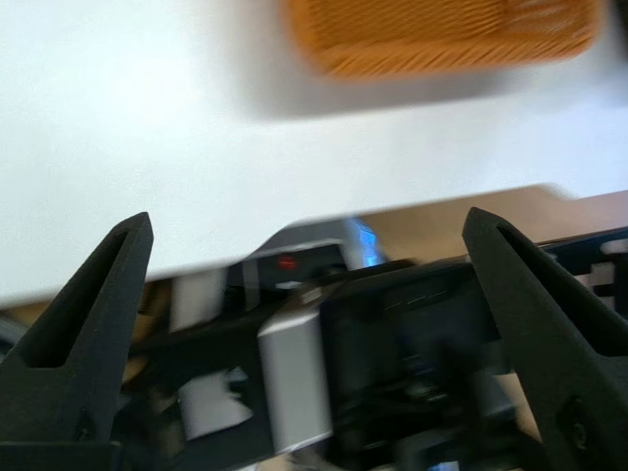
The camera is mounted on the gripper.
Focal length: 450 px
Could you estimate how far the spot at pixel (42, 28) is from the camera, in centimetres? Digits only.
32.4
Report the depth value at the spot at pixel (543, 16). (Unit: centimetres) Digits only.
46.4
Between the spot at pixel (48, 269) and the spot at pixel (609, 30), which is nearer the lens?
spot at pixel (48, 269)
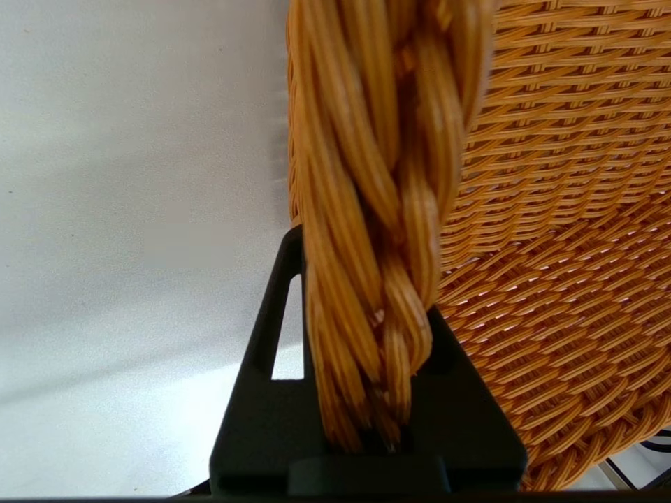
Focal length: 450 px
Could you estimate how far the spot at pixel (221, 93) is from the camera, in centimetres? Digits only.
13.3
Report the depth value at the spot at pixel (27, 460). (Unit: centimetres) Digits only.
19.9
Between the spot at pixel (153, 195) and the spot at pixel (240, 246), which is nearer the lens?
spot at pixel (153, 195)
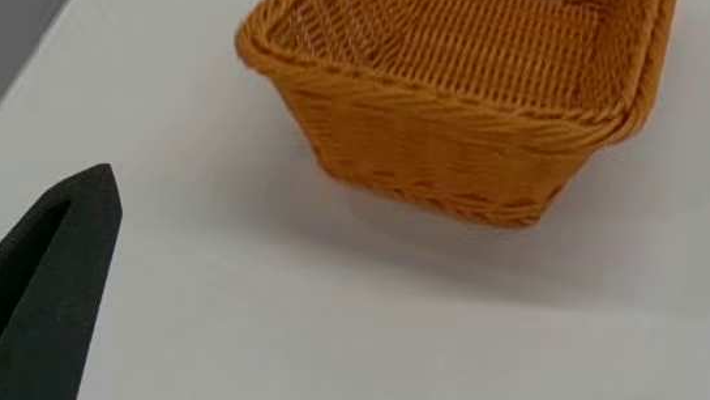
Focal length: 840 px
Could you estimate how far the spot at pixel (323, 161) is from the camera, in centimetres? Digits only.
44.2
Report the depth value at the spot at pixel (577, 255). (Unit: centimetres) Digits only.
41.6
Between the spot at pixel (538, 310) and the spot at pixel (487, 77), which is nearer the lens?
spot at pixel (538, 310)
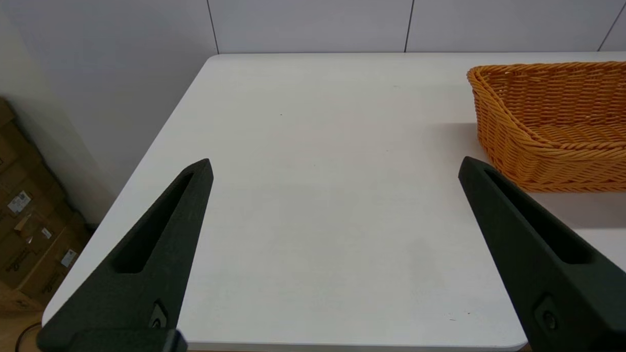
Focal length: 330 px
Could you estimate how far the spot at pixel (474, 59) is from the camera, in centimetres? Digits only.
66.3
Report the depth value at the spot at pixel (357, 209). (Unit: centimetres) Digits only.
37.1
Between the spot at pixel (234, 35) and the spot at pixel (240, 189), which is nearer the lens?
spot at pixel (240, 189)
